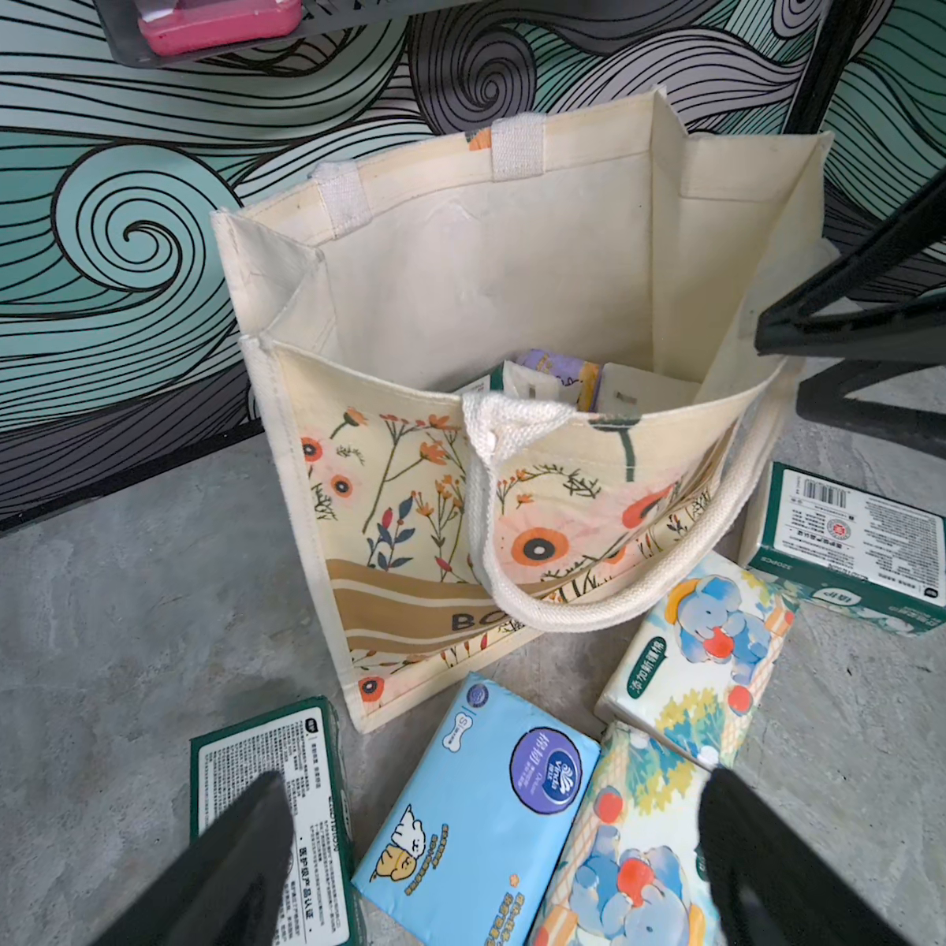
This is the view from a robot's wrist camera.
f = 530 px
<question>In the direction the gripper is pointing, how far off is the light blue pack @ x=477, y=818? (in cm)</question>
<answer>13.8 cm</answer>
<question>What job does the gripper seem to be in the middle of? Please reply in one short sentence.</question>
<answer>It seems to be packing or unpacking tissue packs with an open tote bag.</answer>
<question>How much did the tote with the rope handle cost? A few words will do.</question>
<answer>Can't tell from the photo.</answer>
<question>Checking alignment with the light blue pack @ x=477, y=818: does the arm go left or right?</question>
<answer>Left</answer>
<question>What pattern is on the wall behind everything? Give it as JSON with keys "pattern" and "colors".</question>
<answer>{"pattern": "swirling waves with black lines", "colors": ["teal", "grey", "white", "black"]}</answer>
